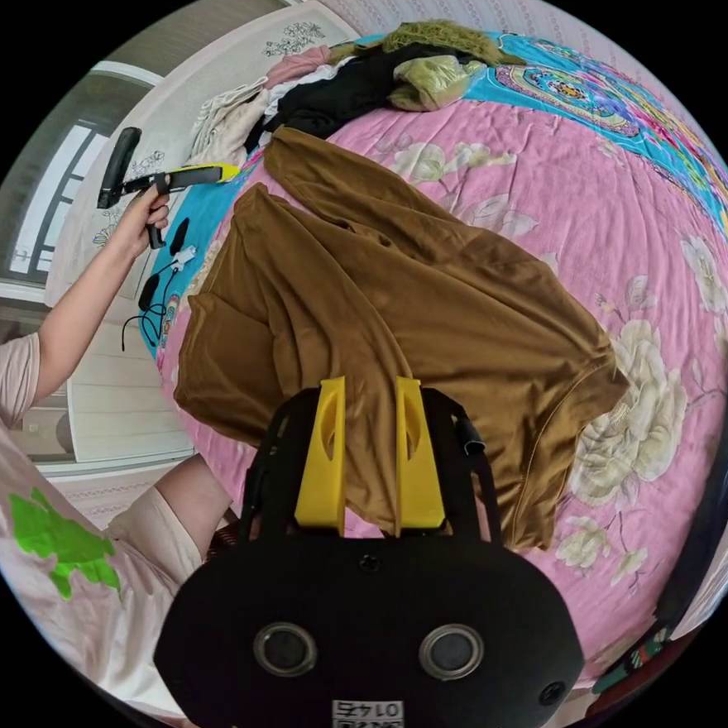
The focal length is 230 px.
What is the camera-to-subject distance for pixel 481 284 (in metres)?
0.208

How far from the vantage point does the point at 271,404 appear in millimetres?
296

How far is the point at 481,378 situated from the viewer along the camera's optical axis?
211 millimetres

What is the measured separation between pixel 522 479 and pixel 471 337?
0.151 m

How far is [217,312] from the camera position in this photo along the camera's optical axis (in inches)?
15.50

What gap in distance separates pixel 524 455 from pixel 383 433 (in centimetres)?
14.9

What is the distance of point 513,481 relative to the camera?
0.597ft

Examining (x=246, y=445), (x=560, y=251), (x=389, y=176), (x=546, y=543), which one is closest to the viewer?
(x=546, y=543)

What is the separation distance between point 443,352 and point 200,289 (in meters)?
0.528

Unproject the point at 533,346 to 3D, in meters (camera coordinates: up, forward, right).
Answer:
(0.020, 0.190, 0.163)

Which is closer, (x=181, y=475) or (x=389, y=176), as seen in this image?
(x=389, y=176)

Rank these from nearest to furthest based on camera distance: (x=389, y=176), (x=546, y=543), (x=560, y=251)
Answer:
(x=546, y=543), (x=560, y=251), (x=389, y=176)

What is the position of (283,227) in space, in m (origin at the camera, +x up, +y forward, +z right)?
(0.220, 0.328, -0.129)

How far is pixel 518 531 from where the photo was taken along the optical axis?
0.534 ft

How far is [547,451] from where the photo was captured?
0.174 metres

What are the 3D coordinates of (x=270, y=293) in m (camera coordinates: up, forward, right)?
(0.104, 0.317, -0.135)

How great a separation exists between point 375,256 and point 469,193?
0.494 feet

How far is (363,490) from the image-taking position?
0.767ft

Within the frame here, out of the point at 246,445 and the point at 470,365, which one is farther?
the point at 246,445

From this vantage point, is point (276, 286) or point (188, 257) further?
point (188, 257)

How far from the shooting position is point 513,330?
7.80 inches

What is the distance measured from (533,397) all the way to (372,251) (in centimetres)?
22.6
